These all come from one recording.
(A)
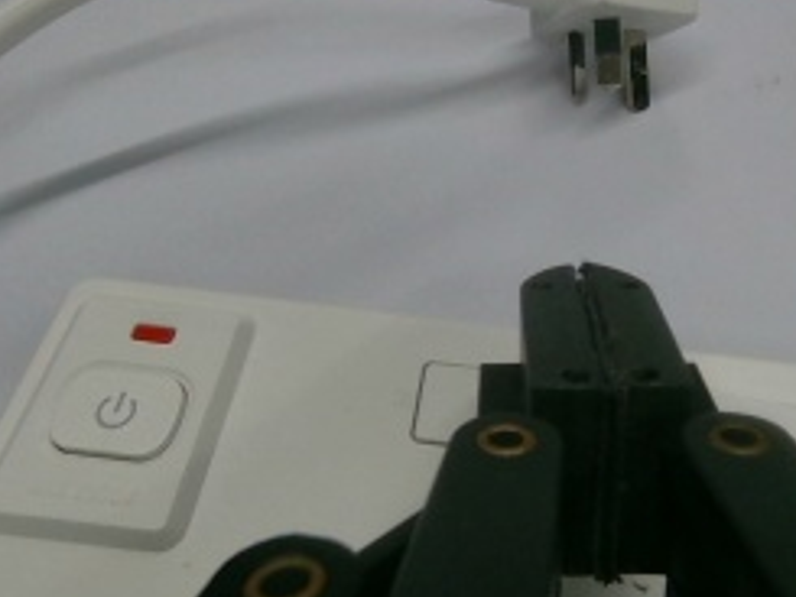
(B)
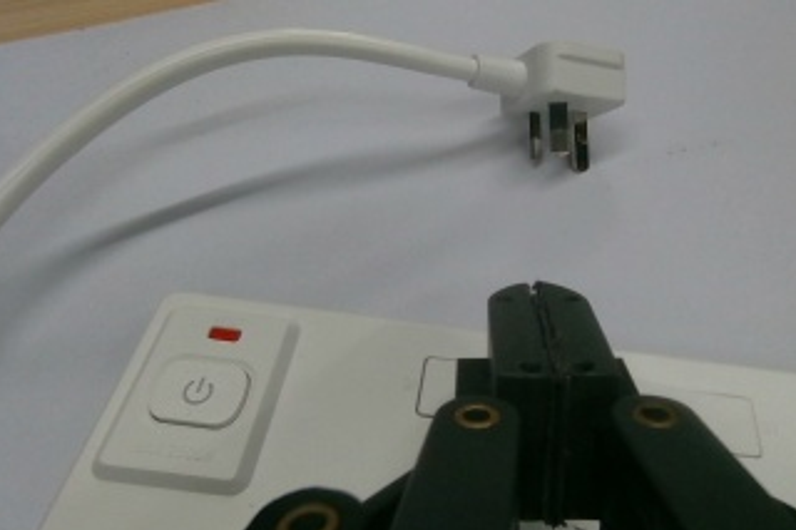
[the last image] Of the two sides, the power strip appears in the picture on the left.
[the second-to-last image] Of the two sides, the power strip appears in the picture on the left.
